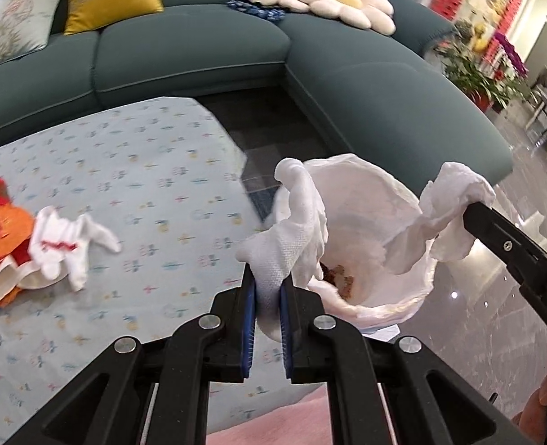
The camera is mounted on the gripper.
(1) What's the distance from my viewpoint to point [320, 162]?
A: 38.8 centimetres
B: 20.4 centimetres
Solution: A
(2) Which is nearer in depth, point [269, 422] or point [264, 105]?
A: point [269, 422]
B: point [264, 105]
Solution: A
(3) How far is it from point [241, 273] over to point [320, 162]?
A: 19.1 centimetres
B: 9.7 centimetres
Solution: A
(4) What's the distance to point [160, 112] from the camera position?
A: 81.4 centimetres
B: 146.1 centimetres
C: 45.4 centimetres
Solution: C
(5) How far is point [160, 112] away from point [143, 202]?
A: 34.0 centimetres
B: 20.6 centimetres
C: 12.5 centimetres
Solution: B
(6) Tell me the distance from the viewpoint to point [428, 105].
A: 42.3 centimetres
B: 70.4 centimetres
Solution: B
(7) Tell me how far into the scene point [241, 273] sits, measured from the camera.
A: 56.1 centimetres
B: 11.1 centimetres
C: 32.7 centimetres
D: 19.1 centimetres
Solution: C
